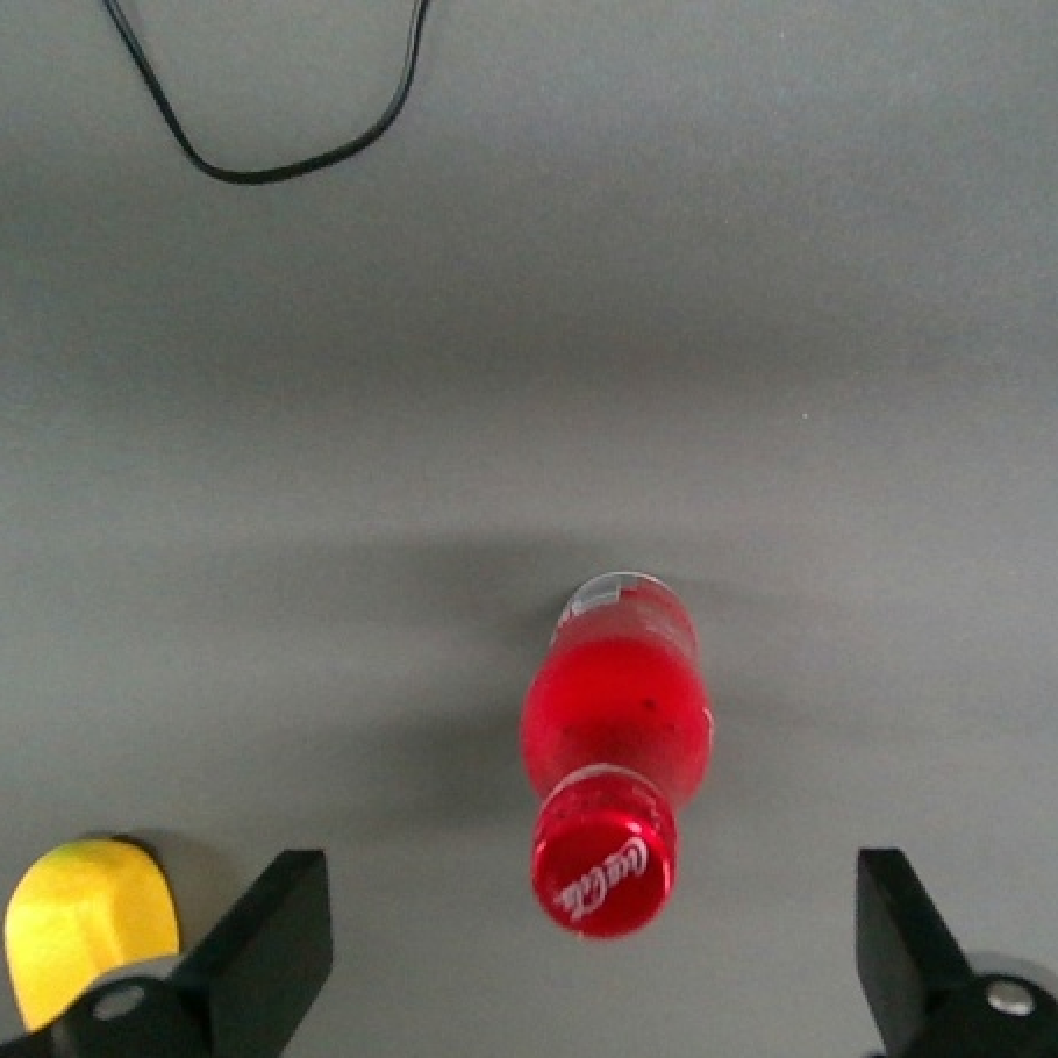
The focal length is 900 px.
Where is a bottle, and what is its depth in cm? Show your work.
Position in the image: (615, 726)
Endpoints: (524, 754), (708, 754)
Size in the image = 708 − 524 = 184 px
Actual size ≈ 4.6 cm
Depth = focal length × actual size / size in the image = 900 × 4.6 / 184 = 22.5 cm
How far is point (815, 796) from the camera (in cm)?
35.2
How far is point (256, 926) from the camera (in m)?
0.11
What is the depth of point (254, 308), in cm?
32.4
